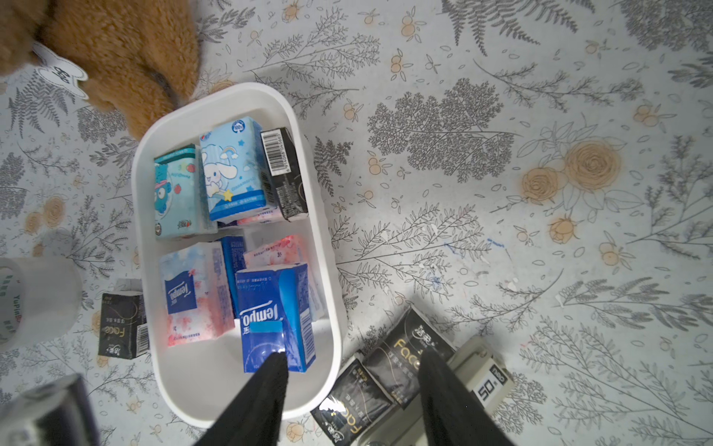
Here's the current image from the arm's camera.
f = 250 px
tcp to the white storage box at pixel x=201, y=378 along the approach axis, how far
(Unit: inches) 3.0 inches
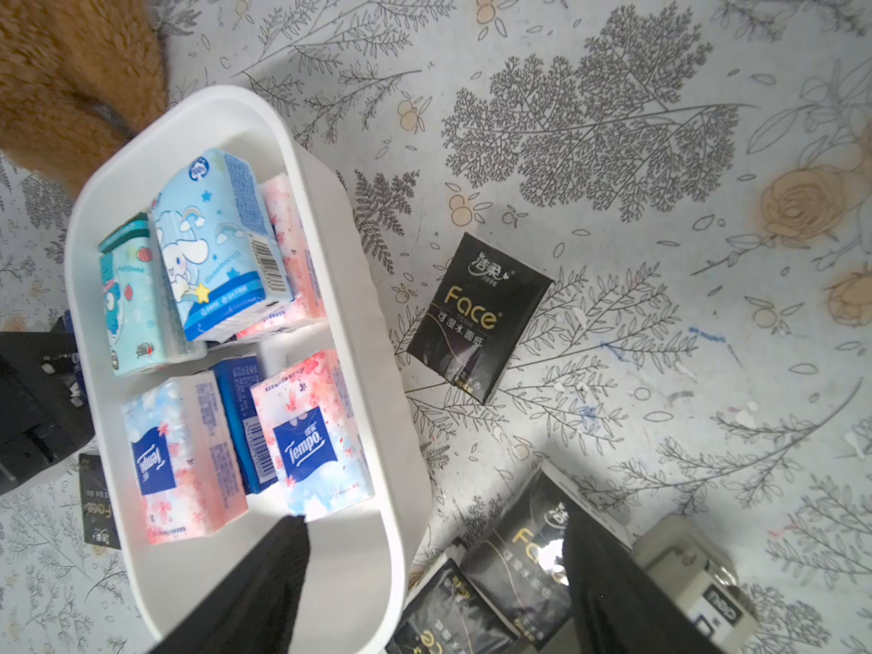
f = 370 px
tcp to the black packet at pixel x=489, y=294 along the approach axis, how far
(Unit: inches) 3.7 inches
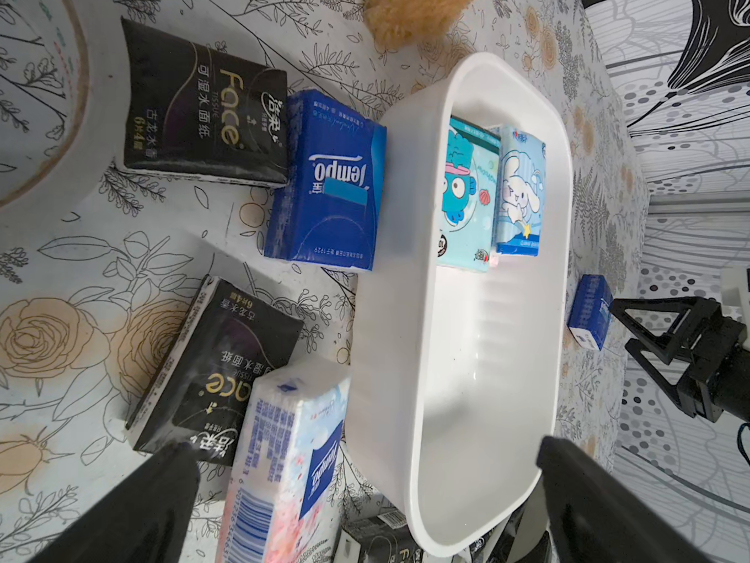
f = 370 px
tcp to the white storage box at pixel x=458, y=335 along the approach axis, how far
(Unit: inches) 6.8 inches
